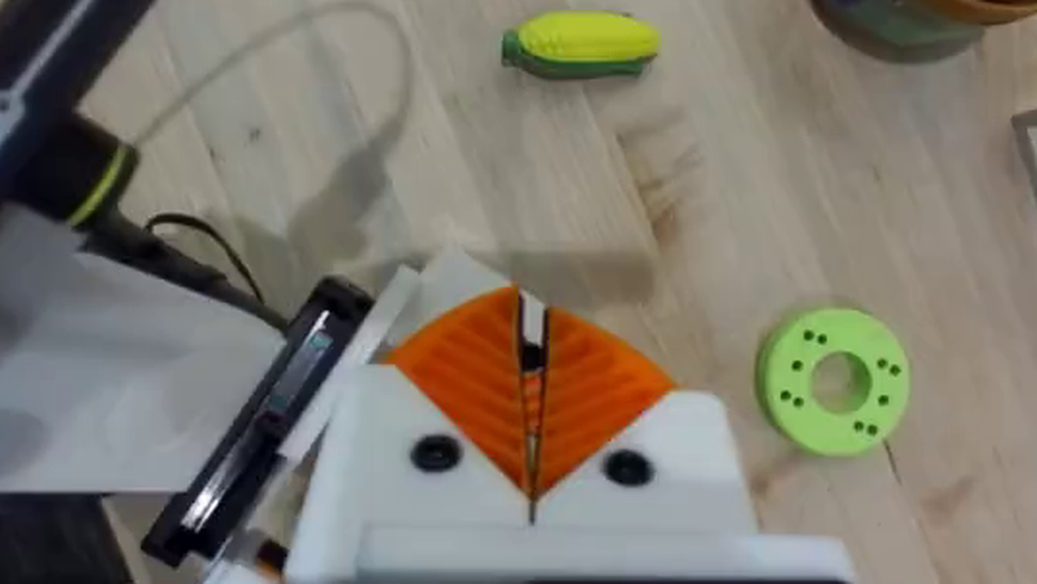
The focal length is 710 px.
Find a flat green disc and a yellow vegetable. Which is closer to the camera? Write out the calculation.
Flat green disc: at (831, 380), depth ~ 43.5 cm
Yellow vegetable: at (581, 43), depth ~ 39.2 cm
Depths: 39.2 < 43.5
Answer: yellow vegetable
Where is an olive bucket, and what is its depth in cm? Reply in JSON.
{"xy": [908, 2], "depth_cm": 36.4}
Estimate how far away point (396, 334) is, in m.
0.228
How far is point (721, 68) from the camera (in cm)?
43.2
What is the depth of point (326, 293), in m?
0.223
